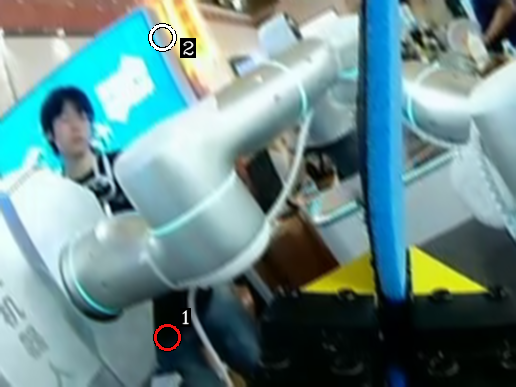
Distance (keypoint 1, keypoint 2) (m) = 1.1
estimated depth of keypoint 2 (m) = 1.5
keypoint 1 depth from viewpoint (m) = 1.3
